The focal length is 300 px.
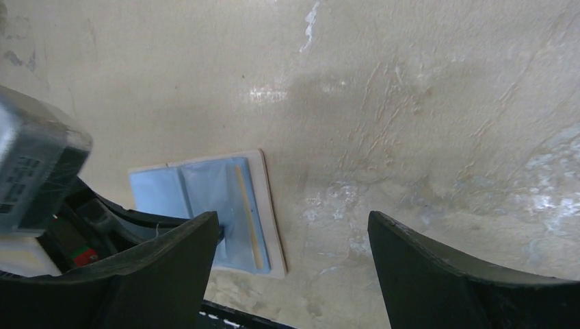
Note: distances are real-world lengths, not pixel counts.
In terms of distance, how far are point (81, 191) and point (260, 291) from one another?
16.4 cm

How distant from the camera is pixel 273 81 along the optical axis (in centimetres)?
20.4

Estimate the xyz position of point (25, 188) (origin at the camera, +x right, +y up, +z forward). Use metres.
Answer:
(-0.085, -0.006, 0.093)

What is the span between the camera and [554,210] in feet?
0.49

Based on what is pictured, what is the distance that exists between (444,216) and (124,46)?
0.29 metres

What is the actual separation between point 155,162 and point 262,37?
15.8 cm

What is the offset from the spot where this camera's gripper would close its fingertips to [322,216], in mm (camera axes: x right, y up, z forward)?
(21, -8, 63)

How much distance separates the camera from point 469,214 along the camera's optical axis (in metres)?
0.17

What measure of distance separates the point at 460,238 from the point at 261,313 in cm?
17.9

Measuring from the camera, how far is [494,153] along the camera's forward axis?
15.6 centimetres

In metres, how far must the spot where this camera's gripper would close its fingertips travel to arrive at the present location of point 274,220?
0.09

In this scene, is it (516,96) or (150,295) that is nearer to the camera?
(150,295)

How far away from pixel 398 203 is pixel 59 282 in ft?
0.56

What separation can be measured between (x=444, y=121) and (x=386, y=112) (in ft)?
0.10

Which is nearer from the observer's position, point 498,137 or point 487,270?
point 487,270

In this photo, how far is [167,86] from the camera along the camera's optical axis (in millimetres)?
248

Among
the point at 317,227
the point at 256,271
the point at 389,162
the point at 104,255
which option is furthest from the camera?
the point at 256,271

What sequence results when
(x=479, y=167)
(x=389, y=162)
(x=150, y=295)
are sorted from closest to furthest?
(x=150, y=295) < (x=479, y=167) < (x=389, y=162)

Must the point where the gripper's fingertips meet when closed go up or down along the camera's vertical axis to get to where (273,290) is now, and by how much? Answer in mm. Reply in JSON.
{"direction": "down", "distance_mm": 77}

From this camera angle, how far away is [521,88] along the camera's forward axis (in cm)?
14.4

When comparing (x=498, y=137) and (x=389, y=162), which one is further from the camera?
(x=389, y=162)

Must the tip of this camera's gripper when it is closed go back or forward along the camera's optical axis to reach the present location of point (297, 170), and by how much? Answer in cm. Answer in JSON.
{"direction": "forward", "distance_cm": 6.3}

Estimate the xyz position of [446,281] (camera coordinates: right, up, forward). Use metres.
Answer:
(0.035, -0.026, 0.068)

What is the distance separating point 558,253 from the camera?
154mm

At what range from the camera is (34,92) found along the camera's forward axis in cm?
34.3

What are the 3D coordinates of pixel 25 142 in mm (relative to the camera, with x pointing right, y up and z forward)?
(-80, 8, 87)

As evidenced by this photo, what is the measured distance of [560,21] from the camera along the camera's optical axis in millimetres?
133
